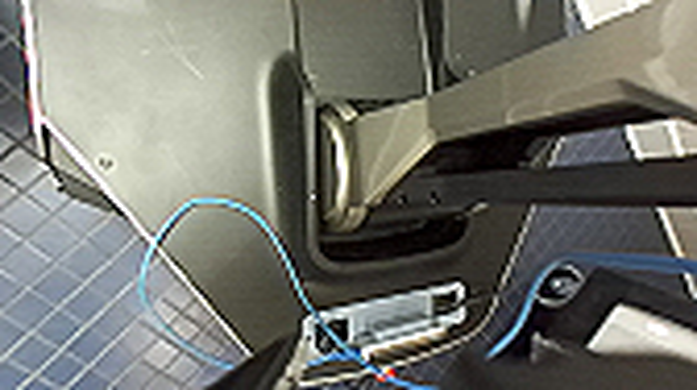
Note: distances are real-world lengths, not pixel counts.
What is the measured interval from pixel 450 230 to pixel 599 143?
32.13 inches

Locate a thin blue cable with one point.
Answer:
(209, 201)

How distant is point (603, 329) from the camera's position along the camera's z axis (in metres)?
0.82

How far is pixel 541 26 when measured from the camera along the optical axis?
508 millimetres

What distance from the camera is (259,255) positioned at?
0.37 metres

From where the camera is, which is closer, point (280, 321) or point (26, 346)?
point (280, 321)

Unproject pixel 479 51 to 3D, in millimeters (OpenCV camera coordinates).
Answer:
(170, -192, 467)

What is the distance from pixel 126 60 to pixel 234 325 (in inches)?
10.36

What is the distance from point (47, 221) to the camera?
57.3 cm

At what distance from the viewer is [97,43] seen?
0.31 meters

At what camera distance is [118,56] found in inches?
12.45

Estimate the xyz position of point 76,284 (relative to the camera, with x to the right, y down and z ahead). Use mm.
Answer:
(-434, 129, 600)

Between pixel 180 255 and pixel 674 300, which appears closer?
pixel 180 255

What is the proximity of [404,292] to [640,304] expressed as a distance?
2.267ft

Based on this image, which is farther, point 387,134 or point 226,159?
point 226,159

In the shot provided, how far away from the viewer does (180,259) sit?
342mm

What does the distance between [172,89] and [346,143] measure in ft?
0.55

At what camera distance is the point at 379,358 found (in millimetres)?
432
